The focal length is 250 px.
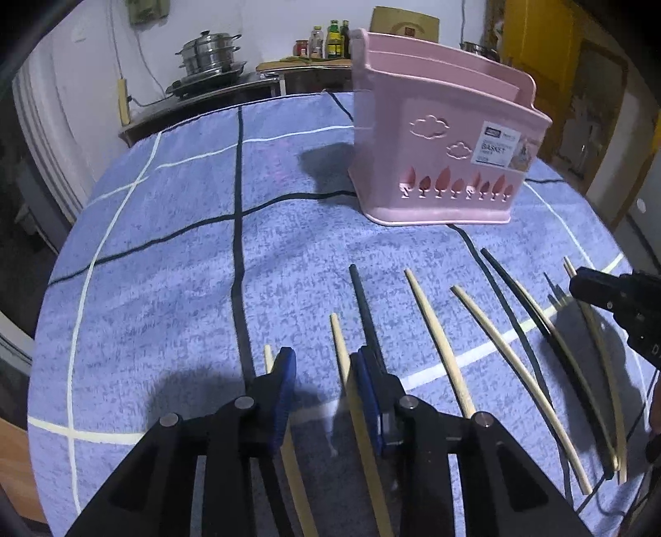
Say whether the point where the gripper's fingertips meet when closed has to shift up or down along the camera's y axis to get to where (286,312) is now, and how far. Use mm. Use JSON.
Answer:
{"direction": "up", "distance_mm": 22}

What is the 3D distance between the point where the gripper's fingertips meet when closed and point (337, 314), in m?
0.023

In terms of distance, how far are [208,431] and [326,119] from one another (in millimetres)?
380

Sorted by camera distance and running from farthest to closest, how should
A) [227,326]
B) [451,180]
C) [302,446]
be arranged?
[451,180] > [227,326] > [302,446]

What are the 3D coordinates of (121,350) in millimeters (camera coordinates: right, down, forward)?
(-136, 40, 123)

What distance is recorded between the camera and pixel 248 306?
0.139m

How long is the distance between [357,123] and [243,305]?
0.162 m

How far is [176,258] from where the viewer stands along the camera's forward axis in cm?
16.3

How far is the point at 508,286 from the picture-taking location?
0.481ft

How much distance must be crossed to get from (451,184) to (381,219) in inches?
2.34

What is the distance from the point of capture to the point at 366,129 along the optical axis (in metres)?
0.148

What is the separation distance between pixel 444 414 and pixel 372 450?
0.047m

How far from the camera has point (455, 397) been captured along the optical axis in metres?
0.111

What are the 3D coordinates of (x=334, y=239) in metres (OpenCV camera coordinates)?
(0.004, -0.033, 0.168)

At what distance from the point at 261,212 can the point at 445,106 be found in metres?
0.150

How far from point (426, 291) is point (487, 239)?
0.082 meters

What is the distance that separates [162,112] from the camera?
2.239 ft

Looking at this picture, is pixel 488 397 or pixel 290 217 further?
pixel 290 217

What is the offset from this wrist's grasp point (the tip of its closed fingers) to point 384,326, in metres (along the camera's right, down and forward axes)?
(0.031, -0.015, 0.003)

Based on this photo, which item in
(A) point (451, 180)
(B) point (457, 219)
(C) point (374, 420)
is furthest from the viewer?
(B) point (457, 219)

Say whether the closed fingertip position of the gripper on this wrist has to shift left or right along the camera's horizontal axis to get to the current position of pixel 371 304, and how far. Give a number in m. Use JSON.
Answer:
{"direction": "right", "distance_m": 0.025}

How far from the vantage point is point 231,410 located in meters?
0.071

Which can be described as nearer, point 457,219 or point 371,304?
point 371,304

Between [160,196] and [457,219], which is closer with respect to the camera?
[457,219]

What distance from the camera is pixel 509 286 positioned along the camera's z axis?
147 millimetres

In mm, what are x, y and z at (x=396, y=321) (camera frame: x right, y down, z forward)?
(38, 18, 135)

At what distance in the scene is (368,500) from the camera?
3.36 inches
